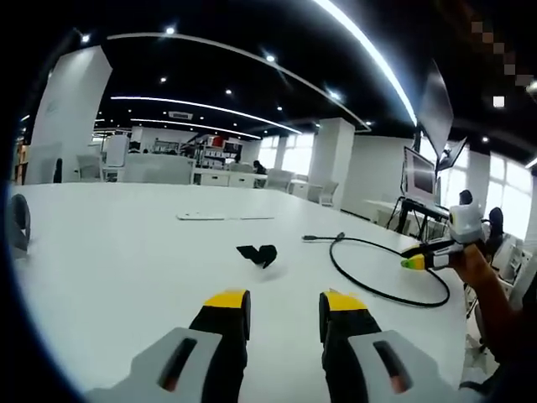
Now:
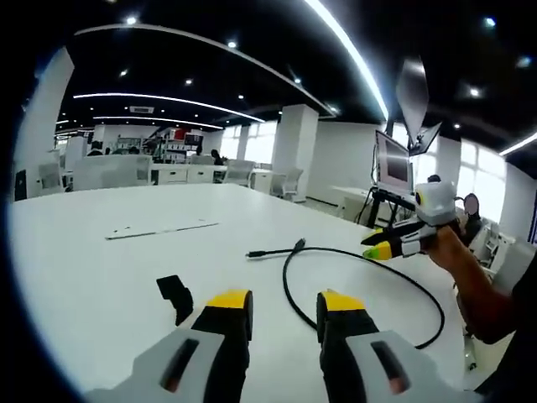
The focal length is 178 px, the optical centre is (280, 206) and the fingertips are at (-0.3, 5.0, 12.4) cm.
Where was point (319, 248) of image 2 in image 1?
[357, 239]
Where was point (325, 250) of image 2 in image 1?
[363, 242]
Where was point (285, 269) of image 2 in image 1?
[331, 252]
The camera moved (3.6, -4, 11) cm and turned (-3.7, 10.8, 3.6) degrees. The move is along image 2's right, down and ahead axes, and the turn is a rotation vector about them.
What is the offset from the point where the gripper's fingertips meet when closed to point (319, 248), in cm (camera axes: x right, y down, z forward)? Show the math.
Same point in image 1: (357, 239)
Lens distortion: small
Corrected for the turn = (357, 239) rotated by (3.7, -10.8, -3.6) degrees = (321, 222)
Disparity in y = 222 − 248 = -26 px
Pixels from centre = 222 − 206 = 16 px
Depth = (focal length × move down − pixels from centre × move ahead) ÷ disparity = (178 × (-4) − 16 × 11) ÷ (-26) = (-712 − 176) ÷ (-26) = -888 ÷ (-26) = 34.2 cm
Right of the camera ≈ 7.6 cm
Down from the camera ≈ 8.3 cm
From the fingertips = (right, down, depth) − fingertips = (7.6, 8.3, 34.2) − (-0.3, 5.0, 12.4) = (7.9, 3.3, 21.8) cm
Would closing now pinch that exact spot? no
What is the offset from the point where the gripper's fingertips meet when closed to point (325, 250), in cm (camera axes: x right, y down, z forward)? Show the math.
Same point in image 1: (363, 242)
Lens distortion: small
Corrected for the turn = (363, 242) rotated by (3.7, -10.8, -3.6) degrees = (326, 224)
Disparity in y = 224 − 250 = -26 px
Pixels from centre = 224 − 206 = 18 px
Depth = (focal length × move down − pixels from centre × move ahead) ÷ disparity = (178 × (-4) − 18 × 11) ÷ (-26) = (-712 − 198) ÷ (-26) = -910 ÷ (-26) = 35.0 cm
Right of the camera ≈ 9.3 cm
Down from the camera ≈ 9.0 cm
From the fingertips = (right, down, depth) − fingertips = (9.3, 9.0, 35.0) − (-0.3, 5.0, 12.4) = (9.6, 4.0, 22.6) cm
Would closing now pinch that exact spot? no
